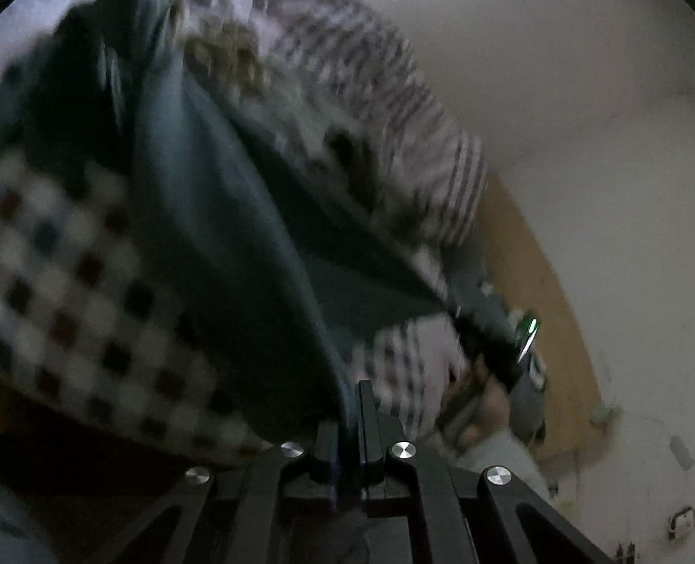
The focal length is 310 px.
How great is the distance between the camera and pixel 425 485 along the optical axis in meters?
0.058

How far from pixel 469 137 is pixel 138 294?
4.049ft

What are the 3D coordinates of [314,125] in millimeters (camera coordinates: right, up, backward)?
(-69, 333, -582)

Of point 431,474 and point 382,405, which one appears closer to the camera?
point 431,474

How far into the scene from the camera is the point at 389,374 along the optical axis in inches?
16.90

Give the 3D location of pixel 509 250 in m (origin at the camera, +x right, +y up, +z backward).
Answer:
(0.755, 0.160, -1.284)

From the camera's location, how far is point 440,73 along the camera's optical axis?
117.2 centimetres

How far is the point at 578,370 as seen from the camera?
0.847m

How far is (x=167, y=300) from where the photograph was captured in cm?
21.3

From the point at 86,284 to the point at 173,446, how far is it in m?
0.133

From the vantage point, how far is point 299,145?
506mm

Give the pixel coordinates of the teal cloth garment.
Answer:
[234, 245]

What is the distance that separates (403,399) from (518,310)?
36.67 inches

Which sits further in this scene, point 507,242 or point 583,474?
point 507,242

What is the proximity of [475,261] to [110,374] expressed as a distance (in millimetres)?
1193

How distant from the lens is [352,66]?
797mm

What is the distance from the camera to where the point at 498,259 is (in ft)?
4.247

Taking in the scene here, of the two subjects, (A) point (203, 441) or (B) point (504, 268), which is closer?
(A) point (203, 441)
